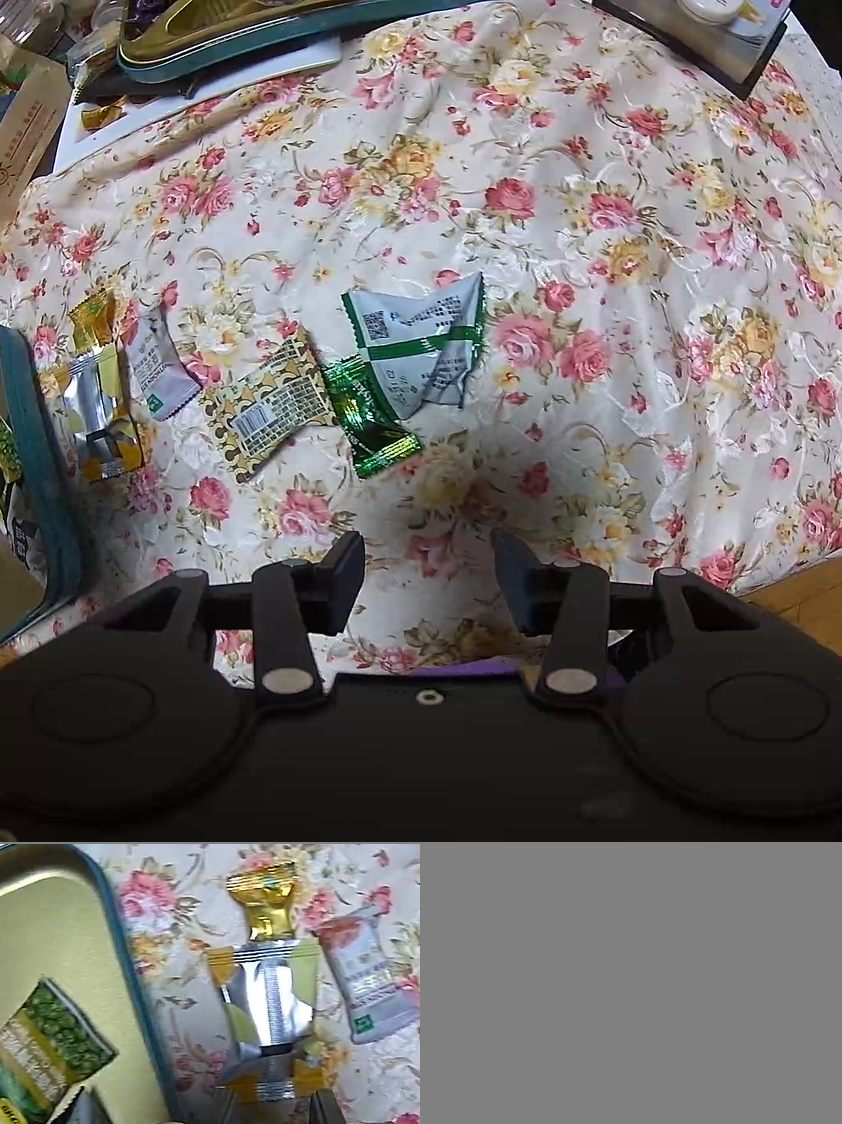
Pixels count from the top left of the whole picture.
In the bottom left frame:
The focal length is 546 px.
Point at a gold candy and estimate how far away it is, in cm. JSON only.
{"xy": [266, 901], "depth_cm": 24.8}
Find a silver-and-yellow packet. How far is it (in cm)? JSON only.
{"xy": [269, 1018], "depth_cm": 24.0}
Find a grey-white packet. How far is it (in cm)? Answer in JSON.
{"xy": [364, 982], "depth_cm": 24.9}
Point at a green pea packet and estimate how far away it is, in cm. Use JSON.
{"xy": [39, 1066], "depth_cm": 23.0}
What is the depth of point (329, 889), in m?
0.265
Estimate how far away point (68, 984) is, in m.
0.249
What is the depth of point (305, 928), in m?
0.263
